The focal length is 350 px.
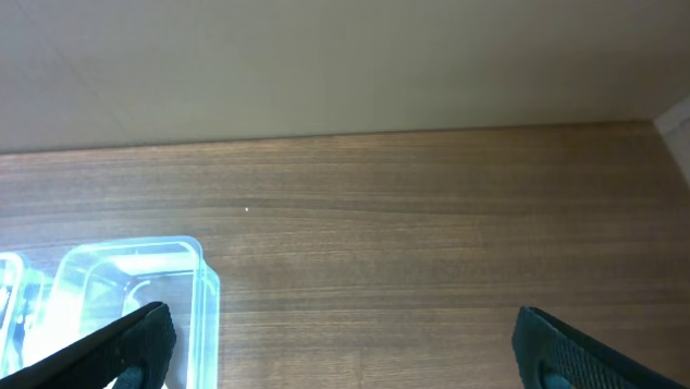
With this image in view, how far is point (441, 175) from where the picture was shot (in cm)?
49.2

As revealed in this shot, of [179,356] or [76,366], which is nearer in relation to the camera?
[76,366]

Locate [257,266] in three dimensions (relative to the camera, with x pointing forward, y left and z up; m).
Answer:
(0.429, 0.106, -0.087)

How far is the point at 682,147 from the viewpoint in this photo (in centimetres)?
51.0

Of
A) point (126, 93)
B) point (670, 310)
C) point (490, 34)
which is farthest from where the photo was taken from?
point (670, 310)

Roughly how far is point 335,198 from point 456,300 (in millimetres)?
195

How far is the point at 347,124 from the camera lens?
1.621 feet

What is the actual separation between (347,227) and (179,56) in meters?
0.27

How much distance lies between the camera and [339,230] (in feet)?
1.49

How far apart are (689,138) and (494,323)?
397 millimetres

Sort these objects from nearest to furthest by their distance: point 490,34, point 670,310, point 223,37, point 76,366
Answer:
1. point 76,366
2. point 223,37
3. point 490,34
4. point 670,310

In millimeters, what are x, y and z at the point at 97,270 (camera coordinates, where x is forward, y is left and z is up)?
(357, 254, -78)

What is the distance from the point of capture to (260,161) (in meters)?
0.49

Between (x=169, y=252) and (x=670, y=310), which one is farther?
(x=670, y=310)

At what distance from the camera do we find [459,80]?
1.403 ft

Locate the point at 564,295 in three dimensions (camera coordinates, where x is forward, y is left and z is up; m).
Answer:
(0.429, -0.267, -0.123)

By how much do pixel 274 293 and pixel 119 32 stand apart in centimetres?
31.1

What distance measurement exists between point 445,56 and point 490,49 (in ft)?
0.16

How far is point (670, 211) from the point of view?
1.587 ft

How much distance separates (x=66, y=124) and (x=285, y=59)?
0.30 metres

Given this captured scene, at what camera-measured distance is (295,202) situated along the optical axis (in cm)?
46.7

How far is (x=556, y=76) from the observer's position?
1.432ft
